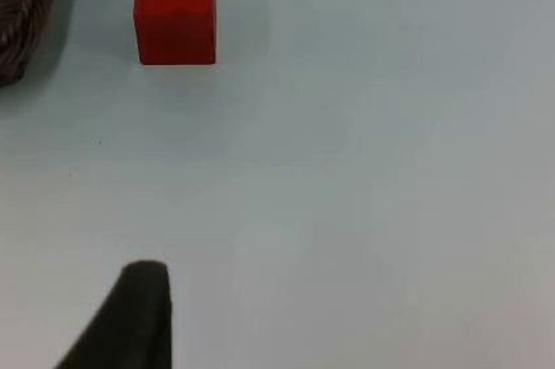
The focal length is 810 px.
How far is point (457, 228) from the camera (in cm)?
43.6
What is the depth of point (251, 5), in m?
0.553
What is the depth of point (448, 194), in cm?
45.0
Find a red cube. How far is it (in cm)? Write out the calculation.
Position in the image: (177, 11)
Opposite edges: (133, 11), (215, 11)
Size in the image = 215 - 133 = 82 px
True size ≈ 4.9 cm
Distance = focal length · true size / size in the image = 810 · 4.9 / 82 = 48.4 cm
